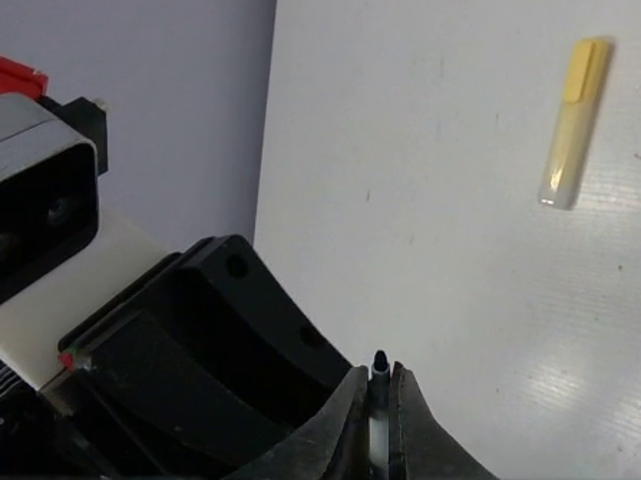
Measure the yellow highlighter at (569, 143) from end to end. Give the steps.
Real size ≈ 11.6 cm
Edge pixels: (555, 206), (595, 39)
Apparent size = sqrt((595 - 555)^2 + (206 - 39)^2) = 172 px
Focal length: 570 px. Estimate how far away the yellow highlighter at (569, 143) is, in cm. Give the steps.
Depth = focal length * real size / apparent size = 570 * 11.6 / 172 = 38.4 cm
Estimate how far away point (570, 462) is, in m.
0.422
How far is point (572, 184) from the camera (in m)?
0.411
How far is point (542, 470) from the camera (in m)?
0.439
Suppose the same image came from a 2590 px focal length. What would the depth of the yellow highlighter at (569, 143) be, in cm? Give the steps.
Depth = focal length * real size / apparent size = 2590 * 11.6 / 172 = 174.7 cm
